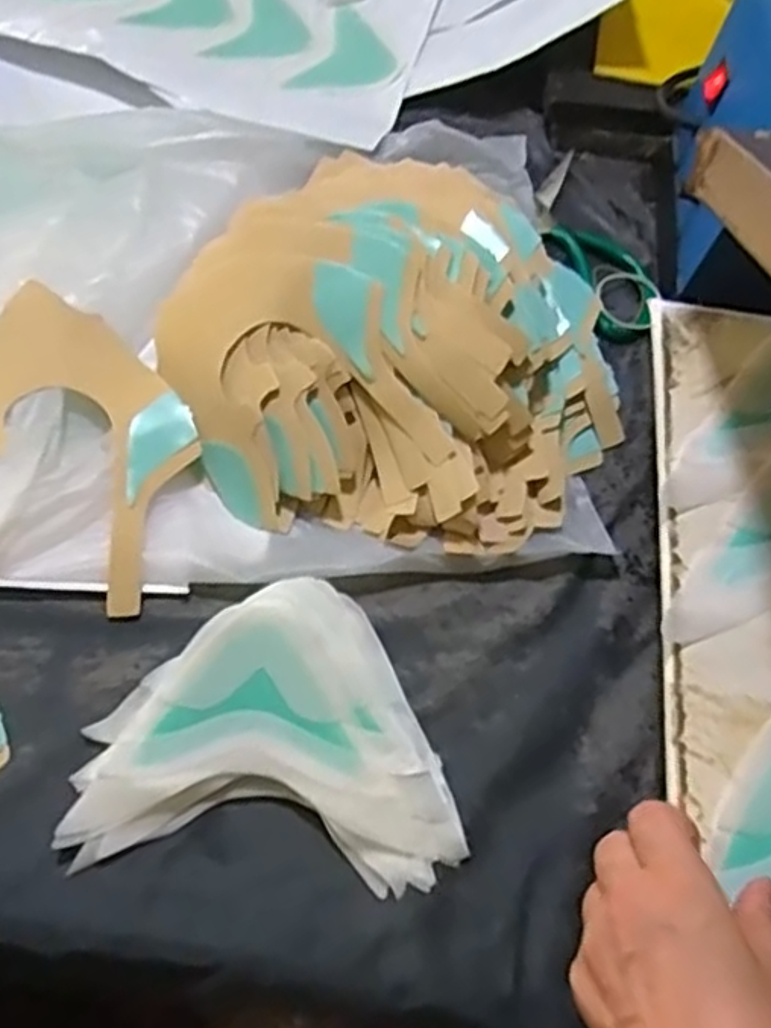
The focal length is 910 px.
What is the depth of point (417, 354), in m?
0.56
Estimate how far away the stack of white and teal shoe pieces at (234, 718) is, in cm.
50.3
